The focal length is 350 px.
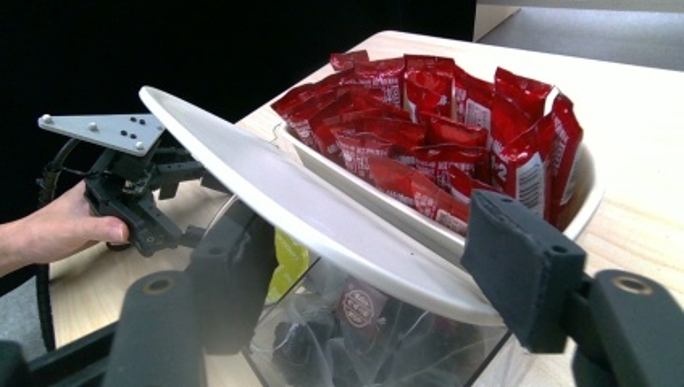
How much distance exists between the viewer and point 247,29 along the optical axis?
88.5 centimetres

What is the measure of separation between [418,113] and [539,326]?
0.113 m

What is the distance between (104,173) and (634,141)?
0.456 meters

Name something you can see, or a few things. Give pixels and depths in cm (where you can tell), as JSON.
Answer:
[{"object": "white tray", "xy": [592, 183], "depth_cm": 12.6}, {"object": "white lid", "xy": [323, 210]}]

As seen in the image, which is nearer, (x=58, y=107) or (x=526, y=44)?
(x=58, y=107)

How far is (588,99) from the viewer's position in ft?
1.159

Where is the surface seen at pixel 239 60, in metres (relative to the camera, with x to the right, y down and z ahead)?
(-0.263, -0.343, 0.902)

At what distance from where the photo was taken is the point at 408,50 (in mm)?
535

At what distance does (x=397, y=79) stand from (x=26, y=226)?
346mm

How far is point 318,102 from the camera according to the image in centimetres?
18.2

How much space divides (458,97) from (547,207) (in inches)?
2.52

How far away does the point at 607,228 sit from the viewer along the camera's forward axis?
25.2 cm

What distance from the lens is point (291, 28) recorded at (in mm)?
956

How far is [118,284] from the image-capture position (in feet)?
1.143

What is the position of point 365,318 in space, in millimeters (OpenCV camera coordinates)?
(10, 52, 145)

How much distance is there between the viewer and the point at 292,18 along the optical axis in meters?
0.949

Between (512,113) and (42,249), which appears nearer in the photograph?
(512,113)
